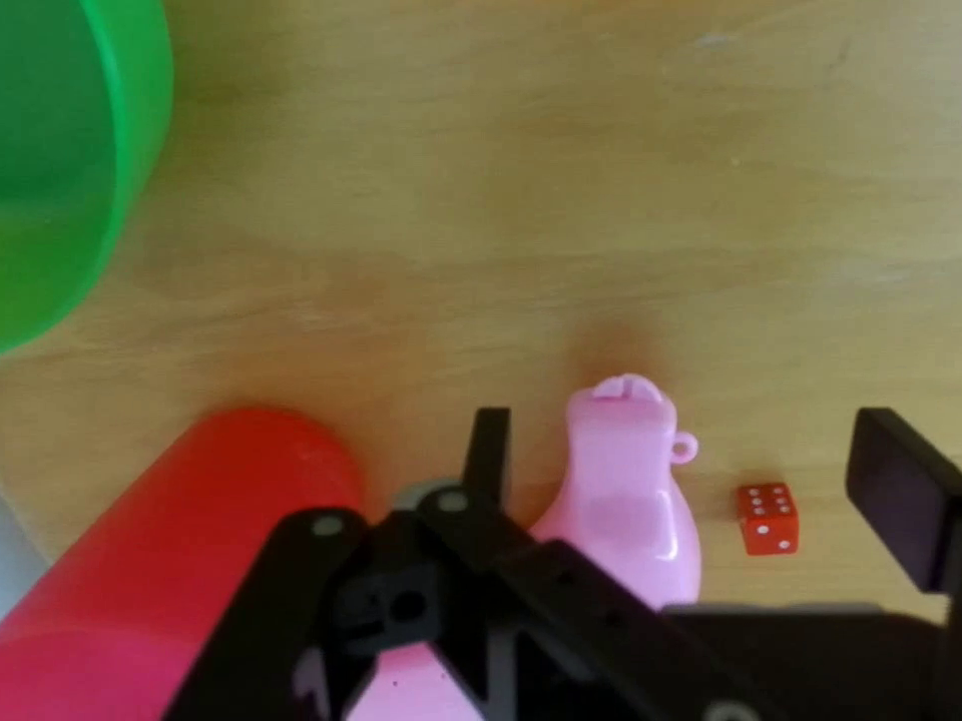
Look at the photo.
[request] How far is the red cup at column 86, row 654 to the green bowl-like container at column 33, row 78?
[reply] 12.4 centimetres
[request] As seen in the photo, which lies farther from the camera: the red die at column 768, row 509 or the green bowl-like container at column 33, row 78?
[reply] the red die
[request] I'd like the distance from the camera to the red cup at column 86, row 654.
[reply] 13.6 centimetres
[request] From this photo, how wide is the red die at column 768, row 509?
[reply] 1.7 centimetres
